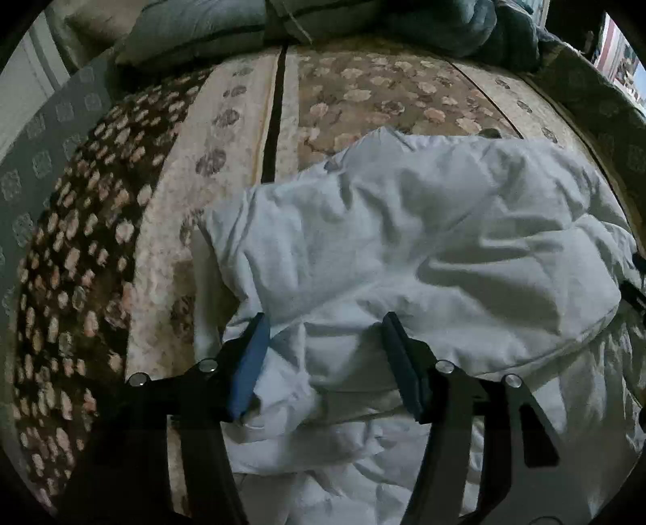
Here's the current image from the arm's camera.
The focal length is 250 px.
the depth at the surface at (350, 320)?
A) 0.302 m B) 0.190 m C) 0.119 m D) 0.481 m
C
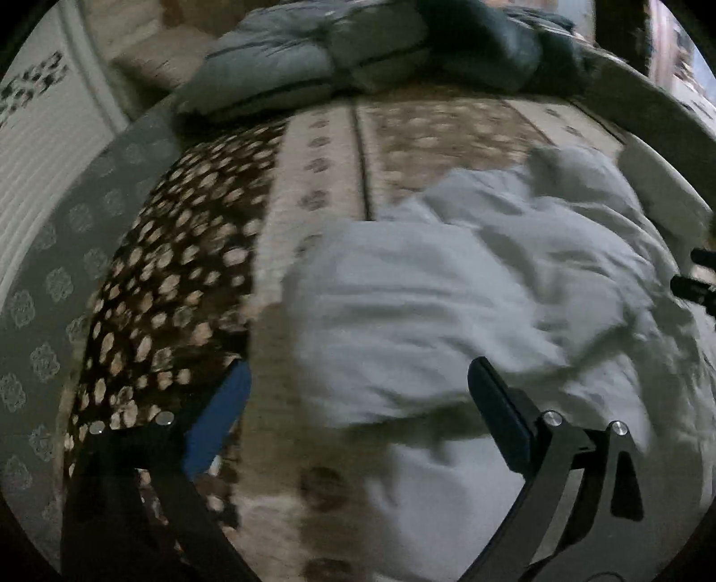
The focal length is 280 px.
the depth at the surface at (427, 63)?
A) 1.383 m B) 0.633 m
B
